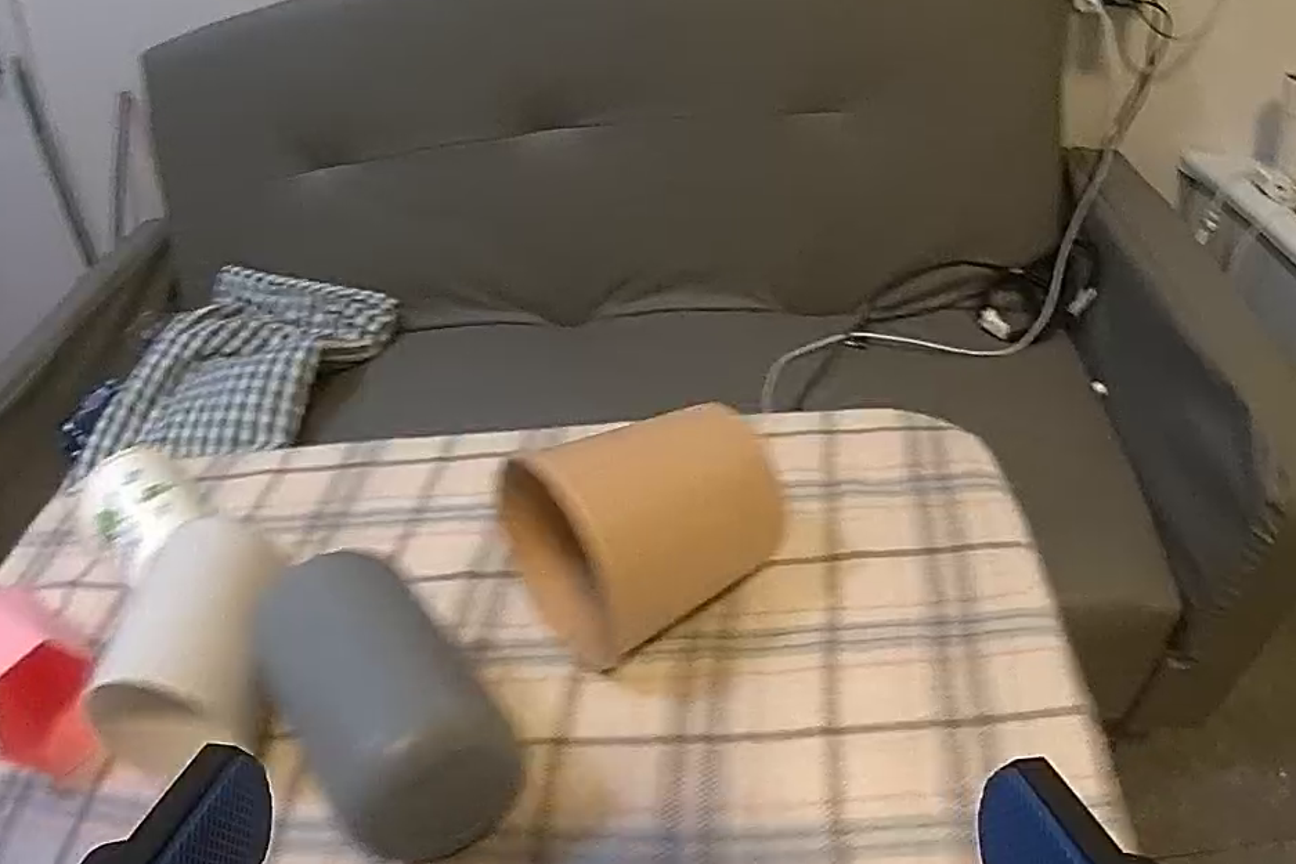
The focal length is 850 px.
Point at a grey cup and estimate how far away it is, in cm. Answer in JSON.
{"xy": [389, 709], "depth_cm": 25.2}
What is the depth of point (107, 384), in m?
0.935
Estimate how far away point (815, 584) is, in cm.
35.7
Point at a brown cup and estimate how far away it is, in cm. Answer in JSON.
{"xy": [652, 543], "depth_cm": 29.5}
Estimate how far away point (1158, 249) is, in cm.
68.9
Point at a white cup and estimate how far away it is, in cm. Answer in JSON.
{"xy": [188, 640], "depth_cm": 28.6}
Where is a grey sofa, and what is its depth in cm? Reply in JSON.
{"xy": [631, 136], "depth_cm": 88.6}
